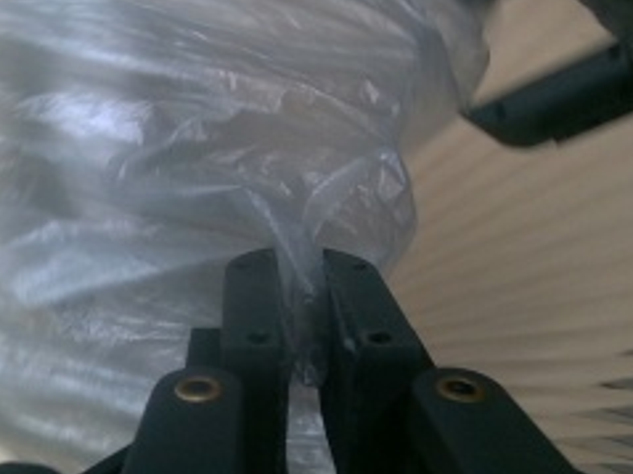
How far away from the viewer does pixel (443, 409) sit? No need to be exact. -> 3 inches.
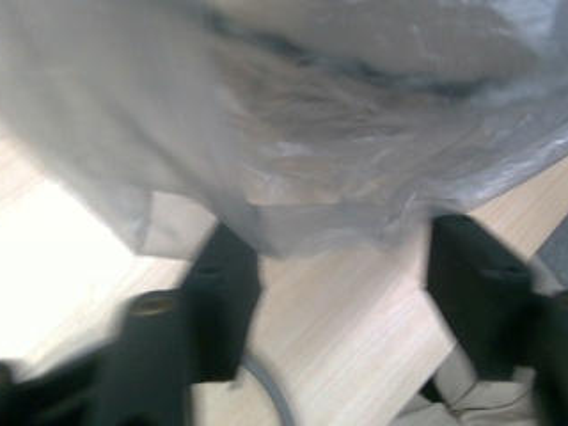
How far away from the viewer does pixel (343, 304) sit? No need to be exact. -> 13 inches.
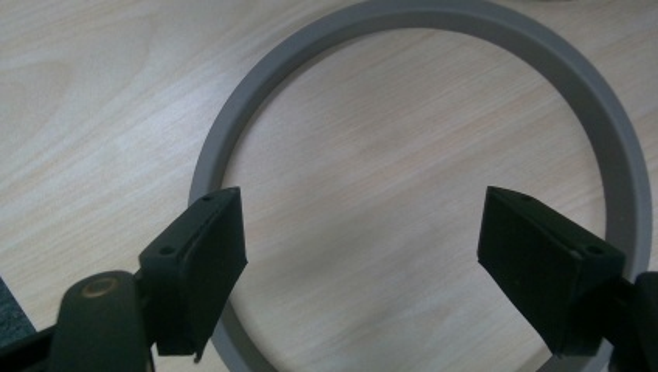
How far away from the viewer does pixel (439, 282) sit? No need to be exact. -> 6 inches.
